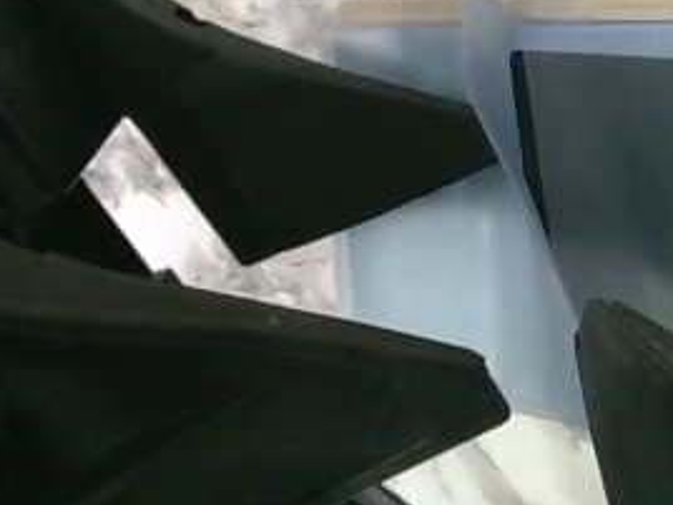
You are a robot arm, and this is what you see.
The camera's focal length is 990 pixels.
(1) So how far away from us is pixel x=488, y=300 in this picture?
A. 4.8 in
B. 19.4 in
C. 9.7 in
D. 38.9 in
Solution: C.
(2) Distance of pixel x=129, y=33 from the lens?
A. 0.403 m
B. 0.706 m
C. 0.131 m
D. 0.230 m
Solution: D.
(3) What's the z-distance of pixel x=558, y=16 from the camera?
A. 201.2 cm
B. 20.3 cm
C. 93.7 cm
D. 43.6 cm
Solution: B.
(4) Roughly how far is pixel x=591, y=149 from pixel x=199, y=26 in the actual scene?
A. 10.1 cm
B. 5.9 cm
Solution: A.
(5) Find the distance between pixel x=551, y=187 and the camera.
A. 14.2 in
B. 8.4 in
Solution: B.
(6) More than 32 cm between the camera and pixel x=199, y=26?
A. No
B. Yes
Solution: A.
